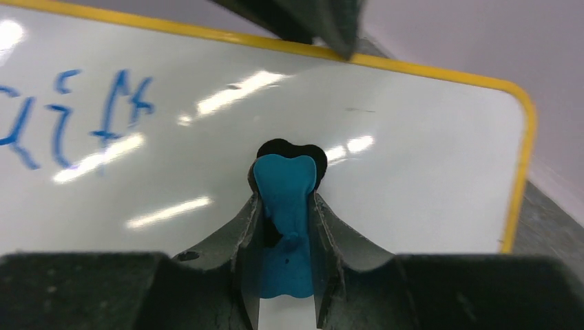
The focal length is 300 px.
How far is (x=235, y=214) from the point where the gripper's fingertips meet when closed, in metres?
0.03

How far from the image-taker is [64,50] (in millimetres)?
149

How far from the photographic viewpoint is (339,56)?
0.16 m

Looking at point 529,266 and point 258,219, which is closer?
point 529,266

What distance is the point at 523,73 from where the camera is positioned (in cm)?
38.8

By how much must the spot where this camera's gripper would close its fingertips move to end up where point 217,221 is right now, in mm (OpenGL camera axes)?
(-38, -14, -13)

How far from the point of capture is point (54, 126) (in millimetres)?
151

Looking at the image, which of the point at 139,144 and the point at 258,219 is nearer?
the point at 258,219

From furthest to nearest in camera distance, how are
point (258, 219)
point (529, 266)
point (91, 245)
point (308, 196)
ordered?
point (91, 245)
point (308, 196)
point (258, 219)
point (529, 266)

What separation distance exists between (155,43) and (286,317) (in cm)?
16.7

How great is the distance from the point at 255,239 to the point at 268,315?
0.10 m

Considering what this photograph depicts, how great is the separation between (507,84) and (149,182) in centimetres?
20.8

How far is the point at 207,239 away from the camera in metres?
0.09

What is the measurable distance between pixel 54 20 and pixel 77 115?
4.7cm

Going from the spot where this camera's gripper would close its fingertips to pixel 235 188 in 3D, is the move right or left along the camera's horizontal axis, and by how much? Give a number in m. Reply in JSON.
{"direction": "left", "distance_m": 0.029}

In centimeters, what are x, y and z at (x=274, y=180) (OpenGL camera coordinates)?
(-0.7, -0.7, -14.0)

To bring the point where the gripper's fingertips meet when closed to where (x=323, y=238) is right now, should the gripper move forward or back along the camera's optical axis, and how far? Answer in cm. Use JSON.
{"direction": "back", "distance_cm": 6.2}

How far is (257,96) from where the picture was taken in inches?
6.26

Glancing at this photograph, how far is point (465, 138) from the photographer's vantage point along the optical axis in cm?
17.1

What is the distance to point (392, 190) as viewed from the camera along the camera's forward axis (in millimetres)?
171

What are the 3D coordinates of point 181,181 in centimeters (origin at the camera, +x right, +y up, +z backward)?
(-5.8, -0.8, -15.9)

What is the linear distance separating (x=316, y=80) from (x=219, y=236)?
0.342 ft

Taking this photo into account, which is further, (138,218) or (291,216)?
(138,218)

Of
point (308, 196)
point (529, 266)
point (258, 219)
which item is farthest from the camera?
point (308, 196)

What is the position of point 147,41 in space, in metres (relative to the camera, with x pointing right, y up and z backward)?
(-0.074, 0.064, -0.152)

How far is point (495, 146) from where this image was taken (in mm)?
173
